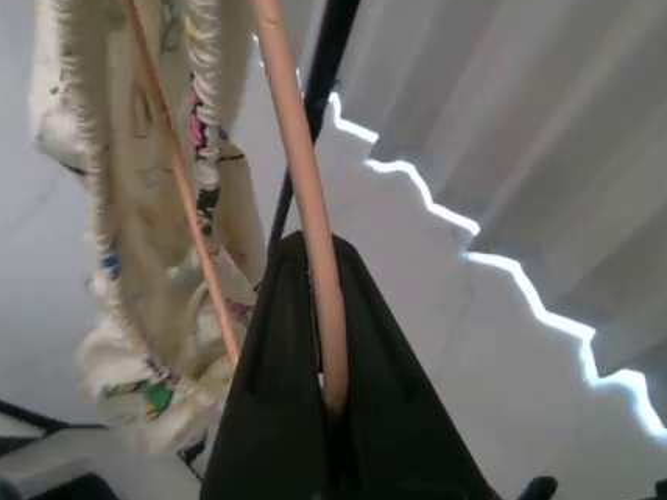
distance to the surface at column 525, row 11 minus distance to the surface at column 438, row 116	-25.5 centimeters
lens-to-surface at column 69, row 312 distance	104.9 centimeters
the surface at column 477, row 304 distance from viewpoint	136.8 centimeters
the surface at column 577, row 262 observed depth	121.4 centimeters
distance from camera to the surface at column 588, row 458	119.0 centimeters
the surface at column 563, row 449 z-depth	119.1 centimeters
